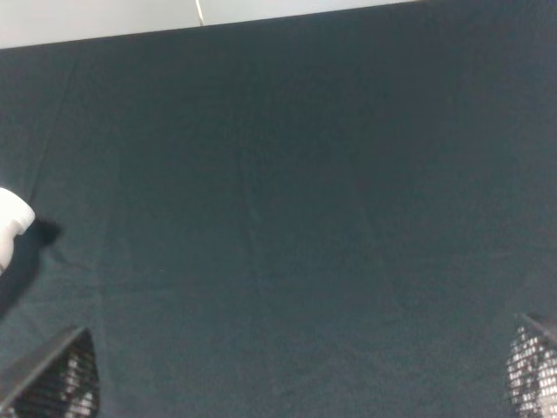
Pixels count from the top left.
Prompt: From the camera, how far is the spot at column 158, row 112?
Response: approx. 55.7 cm

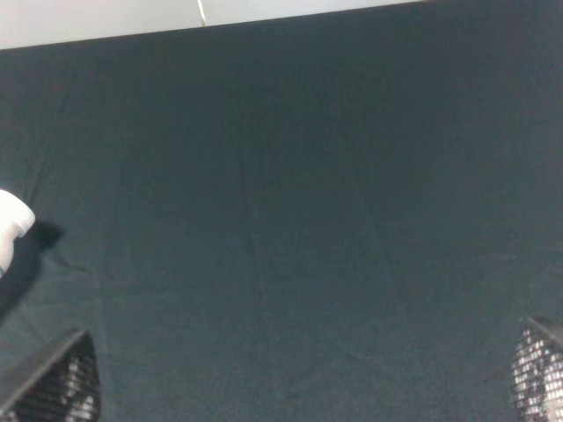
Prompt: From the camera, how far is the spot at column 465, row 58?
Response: approx. 57.1 cm

